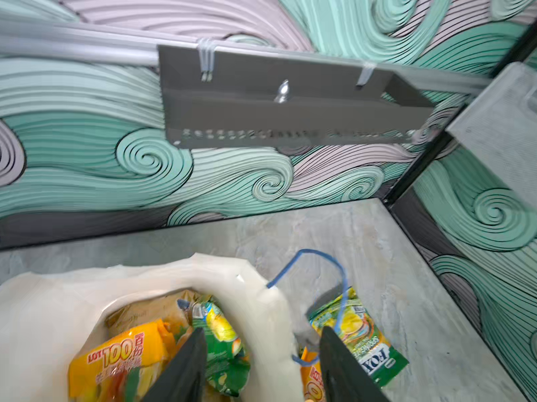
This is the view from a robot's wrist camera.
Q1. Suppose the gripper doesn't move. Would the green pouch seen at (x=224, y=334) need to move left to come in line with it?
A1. nope

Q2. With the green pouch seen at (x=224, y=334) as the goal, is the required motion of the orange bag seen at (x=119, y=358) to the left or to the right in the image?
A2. right

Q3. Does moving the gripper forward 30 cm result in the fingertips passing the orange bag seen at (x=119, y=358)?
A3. yep

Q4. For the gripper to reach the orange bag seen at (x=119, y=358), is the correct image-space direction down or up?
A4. down

